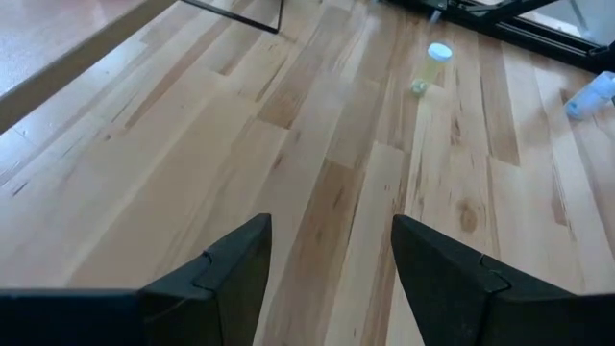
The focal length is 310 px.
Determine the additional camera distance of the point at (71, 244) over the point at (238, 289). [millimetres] The point at (71, 244) is farther by 153 mm.
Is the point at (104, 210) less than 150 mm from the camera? no
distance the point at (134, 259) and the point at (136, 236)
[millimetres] It's about 17 mm.
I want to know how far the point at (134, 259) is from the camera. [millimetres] I'd say 224 mm.
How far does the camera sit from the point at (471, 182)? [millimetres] Roughly 331 mm.
